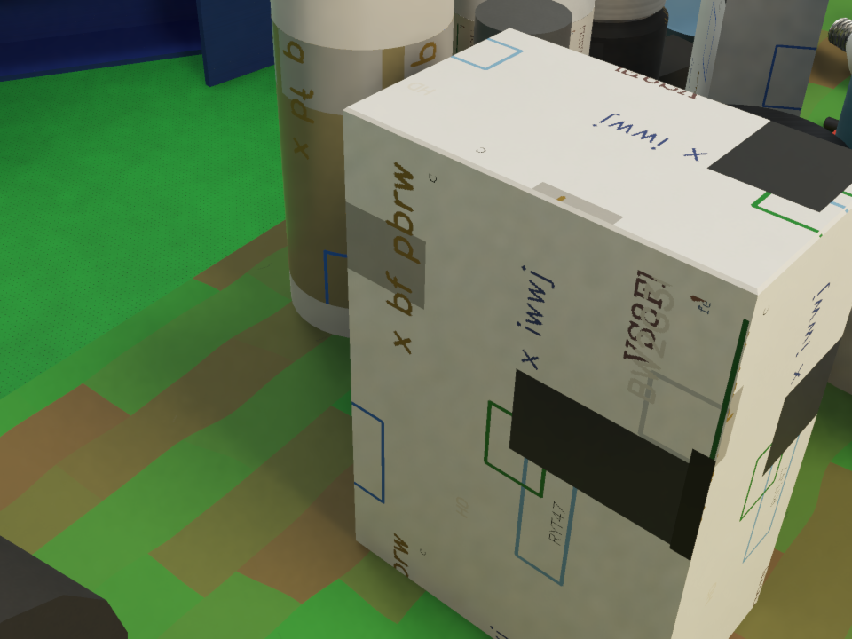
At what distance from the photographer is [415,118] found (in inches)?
10.48

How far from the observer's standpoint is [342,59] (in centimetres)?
37.8

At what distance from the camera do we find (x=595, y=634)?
0.989ft

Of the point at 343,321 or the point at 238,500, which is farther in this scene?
the point at 343,321

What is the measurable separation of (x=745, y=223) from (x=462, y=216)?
6.4cm

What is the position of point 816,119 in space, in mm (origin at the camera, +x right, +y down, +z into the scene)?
(215, -110, 611)

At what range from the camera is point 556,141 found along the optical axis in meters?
0.259

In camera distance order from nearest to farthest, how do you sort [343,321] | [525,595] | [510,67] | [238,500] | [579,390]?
[579,390] → [510,67] → [525,595] → [238,500] → [343,321]

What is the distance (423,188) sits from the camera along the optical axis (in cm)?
26.4

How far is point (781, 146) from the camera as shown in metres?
0.259

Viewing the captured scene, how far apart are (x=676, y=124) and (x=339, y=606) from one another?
18.1 centimetres

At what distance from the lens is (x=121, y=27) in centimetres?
231.5

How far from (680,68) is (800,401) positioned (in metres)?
0.368

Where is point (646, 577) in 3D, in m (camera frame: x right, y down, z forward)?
(0.055, 0.064, 0.276)

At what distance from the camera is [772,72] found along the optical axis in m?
0.463

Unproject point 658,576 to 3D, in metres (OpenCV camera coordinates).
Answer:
(0.057, 0.063, 0.273)

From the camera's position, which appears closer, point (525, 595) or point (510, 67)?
point (510, 67)

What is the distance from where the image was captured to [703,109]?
27.3cm

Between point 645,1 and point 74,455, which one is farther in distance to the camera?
point 645,1

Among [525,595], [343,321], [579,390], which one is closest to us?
[579,390]

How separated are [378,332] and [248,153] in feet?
5.523

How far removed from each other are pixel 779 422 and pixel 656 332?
0.187 feet

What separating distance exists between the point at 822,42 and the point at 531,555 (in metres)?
0.504
